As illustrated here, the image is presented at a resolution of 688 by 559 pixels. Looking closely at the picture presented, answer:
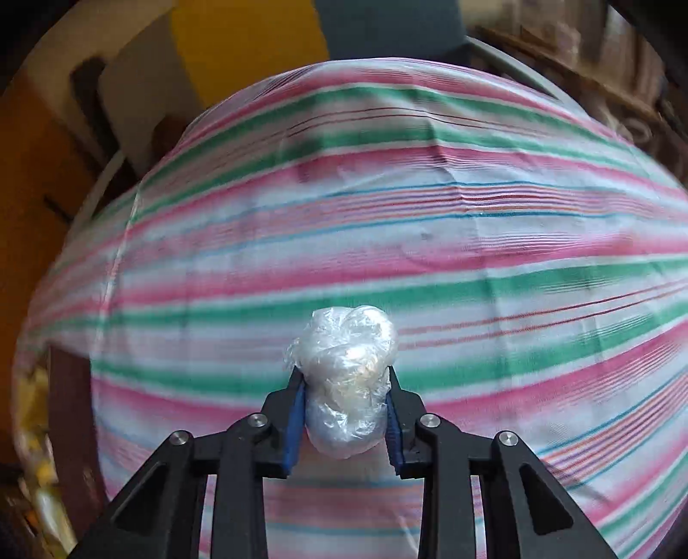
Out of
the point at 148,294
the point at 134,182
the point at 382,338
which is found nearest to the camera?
the point at 382,338

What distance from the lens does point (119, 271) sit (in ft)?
0.67

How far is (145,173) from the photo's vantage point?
64.8cm

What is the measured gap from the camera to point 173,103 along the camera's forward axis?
0.48 m

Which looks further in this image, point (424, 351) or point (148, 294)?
point (148, 294)

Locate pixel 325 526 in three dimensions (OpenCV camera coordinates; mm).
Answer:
(-9, 115, 98)

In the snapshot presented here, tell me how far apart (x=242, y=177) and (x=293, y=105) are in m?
0.08

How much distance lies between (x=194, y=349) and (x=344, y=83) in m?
0.23

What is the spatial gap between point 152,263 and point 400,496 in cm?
25.4

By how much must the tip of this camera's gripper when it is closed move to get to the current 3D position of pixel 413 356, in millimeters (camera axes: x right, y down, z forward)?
(35, -9, -1)

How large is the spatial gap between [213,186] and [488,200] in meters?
0.23

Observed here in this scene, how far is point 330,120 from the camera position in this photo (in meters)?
0.17

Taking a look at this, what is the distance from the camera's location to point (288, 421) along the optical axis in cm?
7.9

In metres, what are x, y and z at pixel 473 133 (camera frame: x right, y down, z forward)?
(0.112, -0.143, 0.172)

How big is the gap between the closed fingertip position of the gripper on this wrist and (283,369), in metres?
0.03

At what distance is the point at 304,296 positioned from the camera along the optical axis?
0.495 feet

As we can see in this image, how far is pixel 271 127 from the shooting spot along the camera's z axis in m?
0.19

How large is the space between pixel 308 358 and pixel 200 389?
0.09 meters

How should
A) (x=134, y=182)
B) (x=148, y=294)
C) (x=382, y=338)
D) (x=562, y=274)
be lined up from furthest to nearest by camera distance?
(x=134, y=182) → (x=148, y=294) → (x=562, y=274) → (x=382, y=338)

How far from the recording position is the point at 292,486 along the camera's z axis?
0.362 ft

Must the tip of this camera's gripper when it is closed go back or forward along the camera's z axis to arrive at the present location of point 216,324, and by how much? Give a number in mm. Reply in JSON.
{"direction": "forward", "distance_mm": 25}

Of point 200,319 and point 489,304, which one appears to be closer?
point 489,304

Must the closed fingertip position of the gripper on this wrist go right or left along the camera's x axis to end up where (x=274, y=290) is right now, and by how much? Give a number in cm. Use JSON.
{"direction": "left", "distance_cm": 4.2}

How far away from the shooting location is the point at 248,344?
0.478 ft

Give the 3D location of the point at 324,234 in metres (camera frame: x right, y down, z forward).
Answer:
(-0.012, -0.042, 0.165)

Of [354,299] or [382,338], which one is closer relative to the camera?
[382,338]

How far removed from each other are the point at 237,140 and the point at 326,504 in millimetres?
279
